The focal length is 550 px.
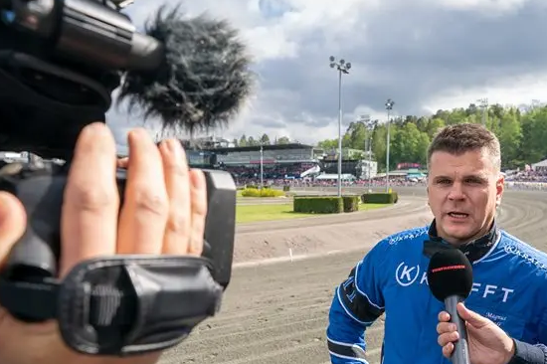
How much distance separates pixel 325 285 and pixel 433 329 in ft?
28.7

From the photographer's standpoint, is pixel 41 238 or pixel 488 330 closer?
pixel 41 238

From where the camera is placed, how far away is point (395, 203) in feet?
129

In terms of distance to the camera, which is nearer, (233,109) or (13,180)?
(13,180)

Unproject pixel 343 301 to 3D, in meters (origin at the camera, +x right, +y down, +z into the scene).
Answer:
(0.41, 0.71, 3.16)

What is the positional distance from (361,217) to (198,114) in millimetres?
24998

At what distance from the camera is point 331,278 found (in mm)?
11953

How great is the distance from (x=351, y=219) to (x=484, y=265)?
2201cm

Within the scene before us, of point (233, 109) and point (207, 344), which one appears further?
point (207, 344)

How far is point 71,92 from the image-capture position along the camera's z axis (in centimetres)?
100

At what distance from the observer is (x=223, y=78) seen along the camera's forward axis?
1194mm

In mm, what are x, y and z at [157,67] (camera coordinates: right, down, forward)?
(-211, -208, 1064)

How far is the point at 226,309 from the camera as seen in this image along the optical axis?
30.5ft

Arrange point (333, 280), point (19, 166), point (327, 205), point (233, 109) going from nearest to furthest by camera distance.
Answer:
point (19, 166)
point (233, 109)
point (333, 280)
point (327, 205)

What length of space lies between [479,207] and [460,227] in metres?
0.14

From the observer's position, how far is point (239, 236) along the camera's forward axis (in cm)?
1621

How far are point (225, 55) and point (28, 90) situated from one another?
1.30ft

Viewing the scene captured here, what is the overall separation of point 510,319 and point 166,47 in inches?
80.7

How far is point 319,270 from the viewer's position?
13.3 metres

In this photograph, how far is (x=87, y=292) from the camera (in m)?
0.73

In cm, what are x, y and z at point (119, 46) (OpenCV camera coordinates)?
(-25, -22, 96)

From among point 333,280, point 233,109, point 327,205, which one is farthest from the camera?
point 327,205

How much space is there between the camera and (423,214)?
28.1 meters
